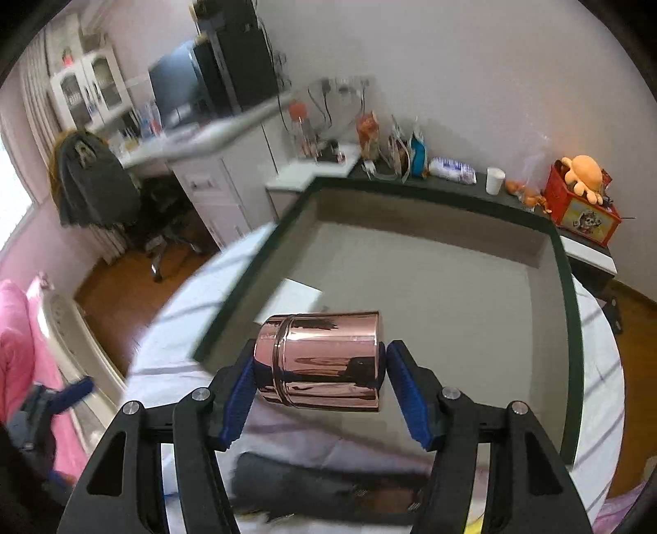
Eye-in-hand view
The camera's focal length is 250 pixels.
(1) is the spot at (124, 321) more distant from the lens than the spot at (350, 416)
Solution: yes
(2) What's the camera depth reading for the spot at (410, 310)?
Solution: ~8.4 inches
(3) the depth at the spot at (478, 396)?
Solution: ~6.2 inches
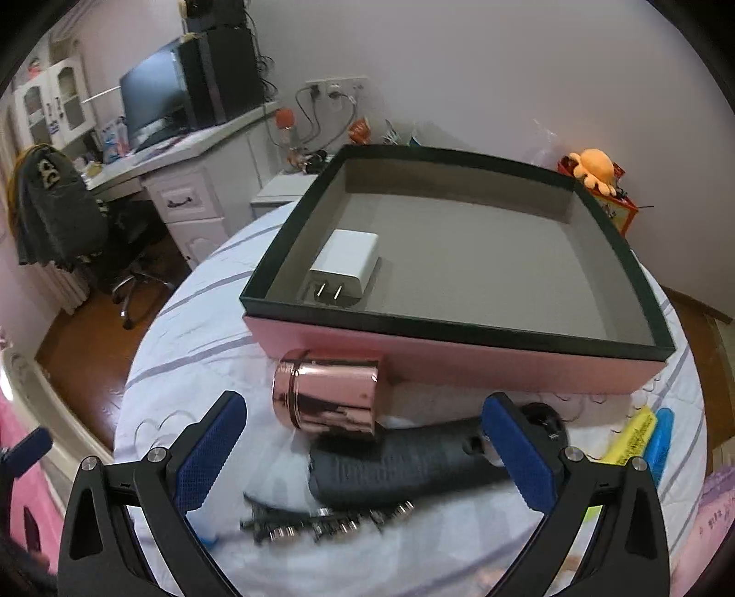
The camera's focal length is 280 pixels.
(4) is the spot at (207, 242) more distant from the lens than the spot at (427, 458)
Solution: yes
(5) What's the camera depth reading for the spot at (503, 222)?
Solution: ~10.2 inches
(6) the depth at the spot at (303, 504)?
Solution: ~4.9 inches
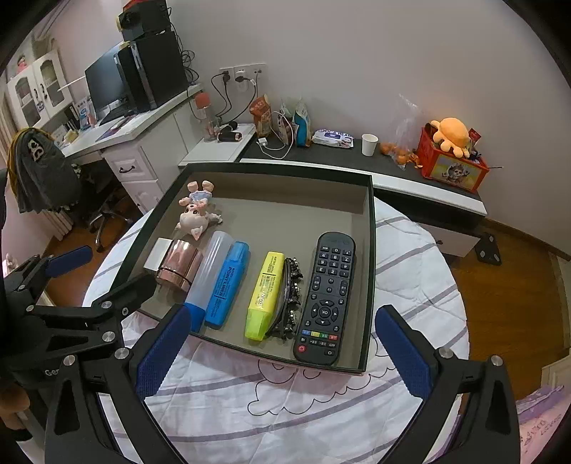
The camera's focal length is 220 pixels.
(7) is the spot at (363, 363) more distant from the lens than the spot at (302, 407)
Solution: no
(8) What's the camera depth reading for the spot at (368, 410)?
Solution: ~6.3 inches
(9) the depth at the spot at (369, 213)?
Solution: ~9.6 inches
